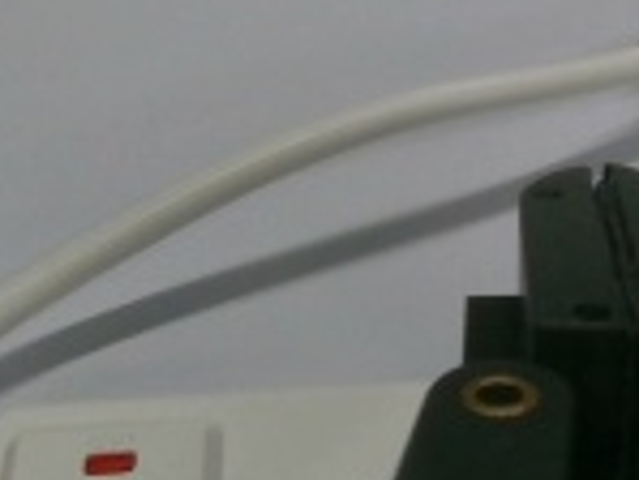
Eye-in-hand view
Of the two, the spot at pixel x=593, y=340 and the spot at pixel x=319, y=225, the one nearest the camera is the spot at pixel x=593, y=340.
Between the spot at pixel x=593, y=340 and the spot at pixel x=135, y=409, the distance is 8.6 cm.
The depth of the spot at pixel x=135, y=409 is 14.5 cm.
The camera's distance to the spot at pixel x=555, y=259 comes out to 8.6 cm.
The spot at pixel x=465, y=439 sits 6.6 cm from the camera.
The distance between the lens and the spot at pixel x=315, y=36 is 22.5 cm.
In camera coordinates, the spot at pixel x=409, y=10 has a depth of 23.0 cm.
